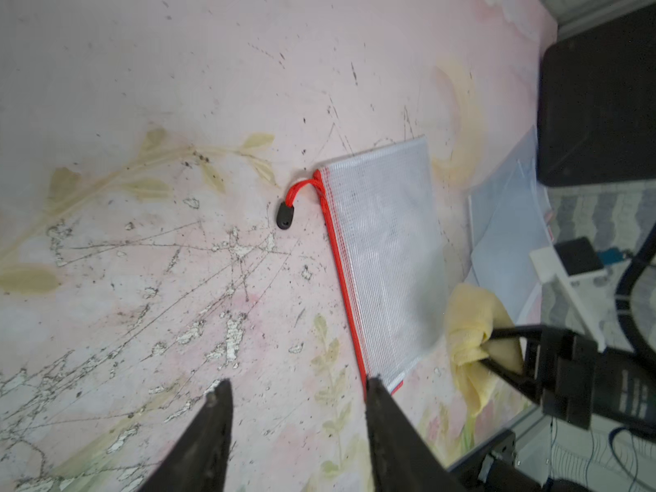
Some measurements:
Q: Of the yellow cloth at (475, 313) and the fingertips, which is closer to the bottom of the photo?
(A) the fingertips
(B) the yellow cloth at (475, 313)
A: A
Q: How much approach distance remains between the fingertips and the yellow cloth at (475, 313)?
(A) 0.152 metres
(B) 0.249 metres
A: A
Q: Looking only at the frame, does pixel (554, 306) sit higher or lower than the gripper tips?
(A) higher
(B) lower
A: A
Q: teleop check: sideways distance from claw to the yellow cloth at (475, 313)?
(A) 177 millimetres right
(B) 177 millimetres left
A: A
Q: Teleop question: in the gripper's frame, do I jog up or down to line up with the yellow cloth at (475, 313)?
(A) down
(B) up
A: A
